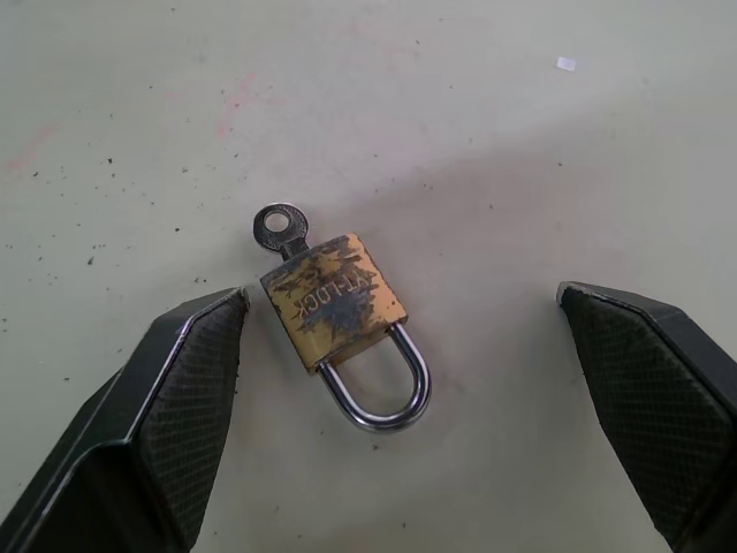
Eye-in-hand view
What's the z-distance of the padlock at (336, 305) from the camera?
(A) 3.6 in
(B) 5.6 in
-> A
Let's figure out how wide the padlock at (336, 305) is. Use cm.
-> 2.2 cm
